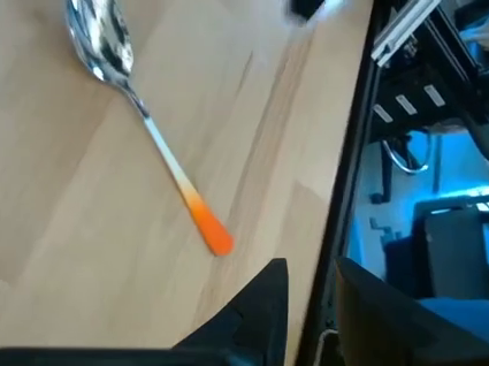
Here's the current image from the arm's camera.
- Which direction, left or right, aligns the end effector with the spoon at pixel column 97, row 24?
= left
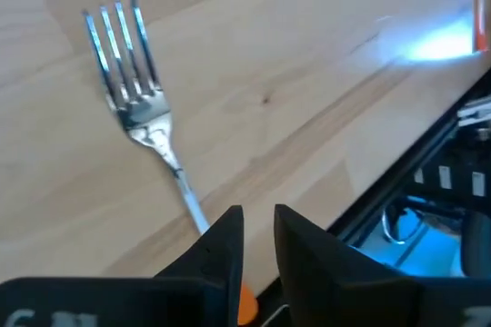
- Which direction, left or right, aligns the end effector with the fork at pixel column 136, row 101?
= left
